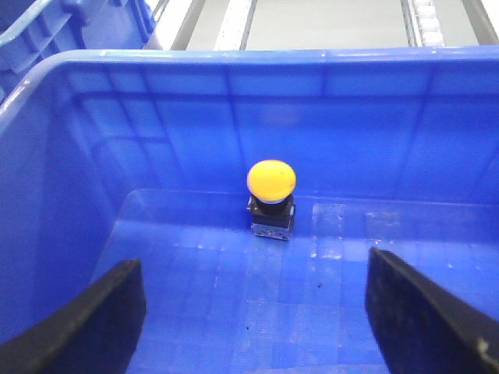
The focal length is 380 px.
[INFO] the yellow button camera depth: 30.3 centimetres.
